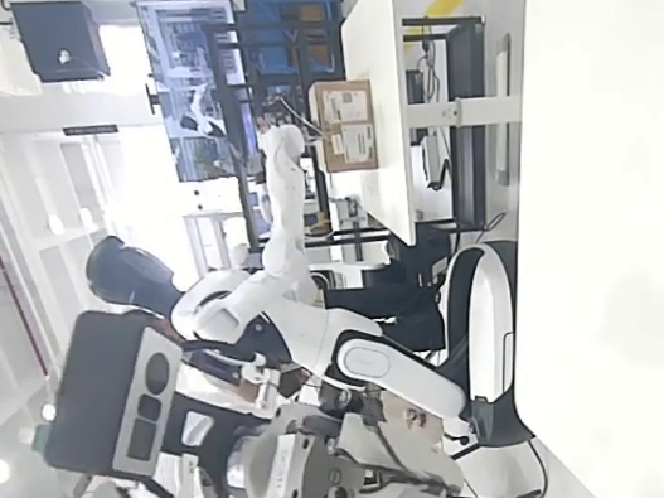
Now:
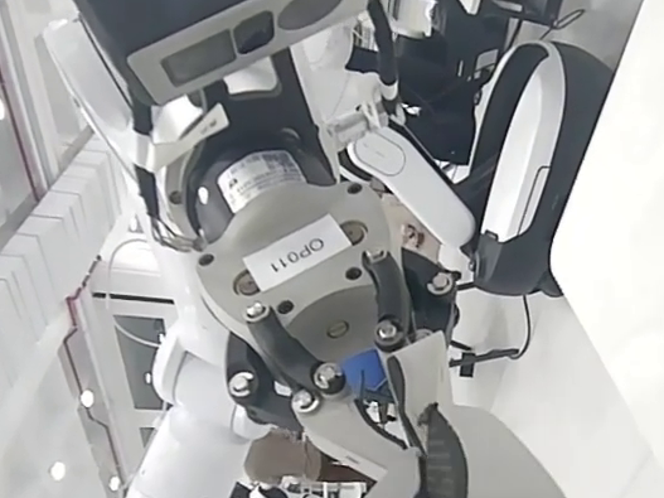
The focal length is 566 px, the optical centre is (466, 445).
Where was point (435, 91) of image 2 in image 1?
[402, 302]
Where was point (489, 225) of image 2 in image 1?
[477, 391]
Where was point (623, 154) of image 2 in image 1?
[537, 320]
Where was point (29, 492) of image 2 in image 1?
out of view
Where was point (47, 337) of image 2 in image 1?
out of view
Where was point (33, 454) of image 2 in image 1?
out of view
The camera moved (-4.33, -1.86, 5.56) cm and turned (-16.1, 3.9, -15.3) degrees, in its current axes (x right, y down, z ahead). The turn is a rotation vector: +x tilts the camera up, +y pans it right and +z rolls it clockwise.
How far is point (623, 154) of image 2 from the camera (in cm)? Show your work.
In image 1: (537, 320)
Lens distortion: small
Without the rotation = (537, 320) rotated by (16.1, -3.9, 15.3) degrees = (560, 163)
Parallax in x = 560 − 623 = -63 px
Pixels from centre = 560 − 466 = 94 px
Depth = (focal length × move right − pixels from centre × move ahead) ÷ parallax = (566 × (-4.33) − 94 × 5.56) ÷ (-63) = (-2450.78 − 522.64) ÷ (-63) = -2973.42 ÷ (-63) = 47.2 cm
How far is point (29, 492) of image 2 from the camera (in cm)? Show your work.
In image 1: out of view, so can't triangulate
Estimated depth ≈ 456.7 cm
